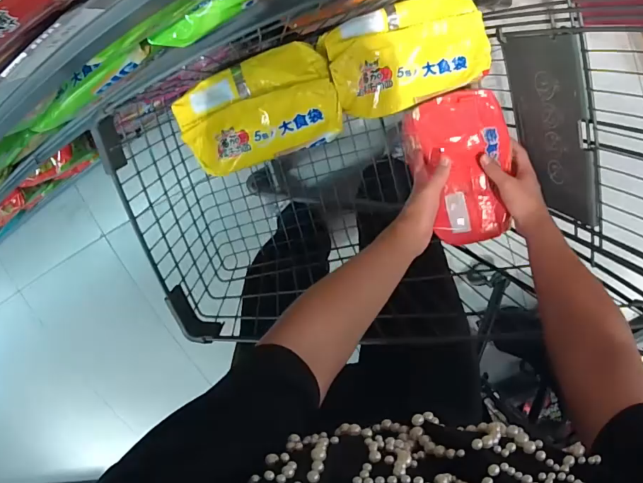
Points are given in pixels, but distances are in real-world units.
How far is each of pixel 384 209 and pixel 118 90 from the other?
52.3 cm

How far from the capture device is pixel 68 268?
59.64 inches

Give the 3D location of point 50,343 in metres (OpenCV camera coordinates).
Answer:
(-1.308, 0.477, 1.750)

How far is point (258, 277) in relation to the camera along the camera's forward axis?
783 millimetres

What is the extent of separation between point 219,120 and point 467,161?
0.363 m

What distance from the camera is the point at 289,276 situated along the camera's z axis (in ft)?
2.503

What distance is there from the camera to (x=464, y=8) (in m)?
0.509

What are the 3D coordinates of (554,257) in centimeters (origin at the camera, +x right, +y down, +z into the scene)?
(26.9, 1.8, 45.3)

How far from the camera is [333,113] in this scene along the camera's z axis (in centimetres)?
58.7

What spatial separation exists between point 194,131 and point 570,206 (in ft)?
1.752

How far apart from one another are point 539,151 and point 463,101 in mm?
134

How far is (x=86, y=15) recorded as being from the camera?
0.265m

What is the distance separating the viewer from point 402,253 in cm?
52.8

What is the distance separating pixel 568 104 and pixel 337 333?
1.302 ft

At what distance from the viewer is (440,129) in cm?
59.2

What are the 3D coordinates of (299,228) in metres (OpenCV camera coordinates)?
(-0.043, -0.025, 0.835)

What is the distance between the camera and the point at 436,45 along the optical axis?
538 millimetres

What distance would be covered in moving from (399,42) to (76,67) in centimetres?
40.9
